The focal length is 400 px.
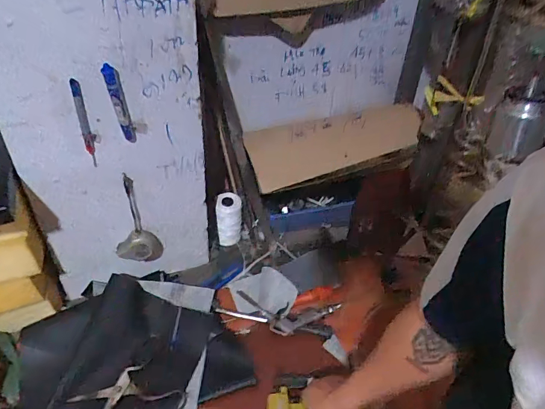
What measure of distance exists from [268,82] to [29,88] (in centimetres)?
51.7

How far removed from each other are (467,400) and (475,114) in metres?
0.588

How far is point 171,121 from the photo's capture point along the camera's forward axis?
0.723 m

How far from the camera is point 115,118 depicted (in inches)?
26.59

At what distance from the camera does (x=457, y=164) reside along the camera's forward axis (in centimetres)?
88.3

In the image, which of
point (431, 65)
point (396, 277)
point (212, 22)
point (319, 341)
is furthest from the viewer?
point (431, 65)

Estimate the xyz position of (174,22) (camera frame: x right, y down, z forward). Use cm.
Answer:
(-15.2, -28.1, 62.5)

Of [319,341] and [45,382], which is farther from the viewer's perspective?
[319,341]

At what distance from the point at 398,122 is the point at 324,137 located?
0.215 metres

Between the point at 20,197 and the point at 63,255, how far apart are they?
15.5 cm

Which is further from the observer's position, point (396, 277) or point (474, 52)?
point (396, 277)

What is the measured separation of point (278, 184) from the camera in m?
1.067

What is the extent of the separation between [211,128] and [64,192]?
363mm

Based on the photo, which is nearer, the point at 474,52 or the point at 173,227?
the point at 474,52

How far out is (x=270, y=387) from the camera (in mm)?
750

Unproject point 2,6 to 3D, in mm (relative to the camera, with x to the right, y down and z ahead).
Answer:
(-356, -260, 532)

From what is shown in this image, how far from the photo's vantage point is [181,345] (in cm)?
79.3

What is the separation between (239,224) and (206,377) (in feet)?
1.212

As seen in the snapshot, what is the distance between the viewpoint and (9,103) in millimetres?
602

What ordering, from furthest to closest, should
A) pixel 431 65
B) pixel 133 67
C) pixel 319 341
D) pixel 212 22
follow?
pixel 431 65 → pixel 319 341 → pixel 212 22 → pixel 133 67

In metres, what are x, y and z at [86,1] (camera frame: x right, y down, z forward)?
(-0.262, -0.286, 0.568)

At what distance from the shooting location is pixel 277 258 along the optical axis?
1.002 m

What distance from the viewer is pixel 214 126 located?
0.958 meters
